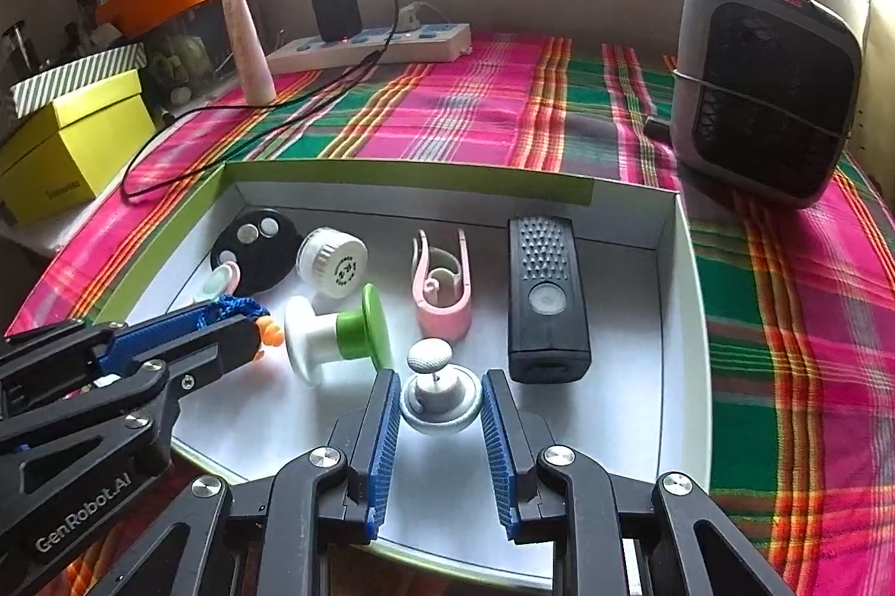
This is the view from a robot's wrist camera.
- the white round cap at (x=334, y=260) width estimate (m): 0.030
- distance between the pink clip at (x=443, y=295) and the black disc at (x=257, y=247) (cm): 9.1
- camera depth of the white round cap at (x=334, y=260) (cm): 15.3
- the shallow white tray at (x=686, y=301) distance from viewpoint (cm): 11.6
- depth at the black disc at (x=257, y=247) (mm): 170
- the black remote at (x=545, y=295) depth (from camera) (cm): 13.1
